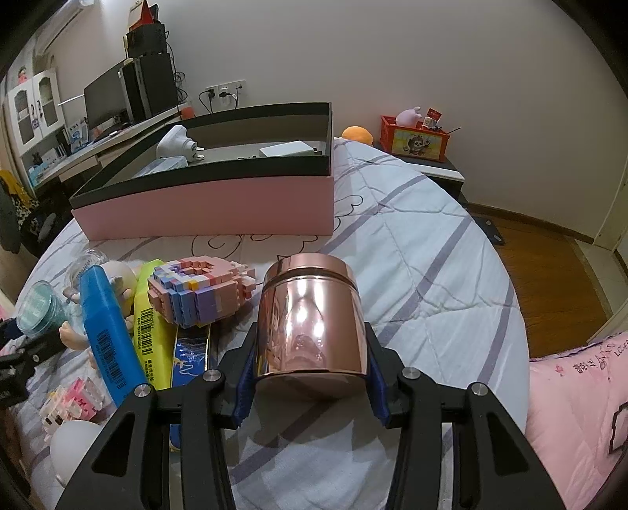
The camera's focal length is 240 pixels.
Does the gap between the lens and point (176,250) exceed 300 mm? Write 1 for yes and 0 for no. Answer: 0
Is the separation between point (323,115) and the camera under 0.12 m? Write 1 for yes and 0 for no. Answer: 0
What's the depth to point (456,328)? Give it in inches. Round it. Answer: About 4 in.
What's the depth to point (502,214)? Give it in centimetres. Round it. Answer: About 134 cm.
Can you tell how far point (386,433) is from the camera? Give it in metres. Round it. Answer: About 0.08 m.
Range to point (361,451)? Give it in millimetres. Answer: About 77 mm.
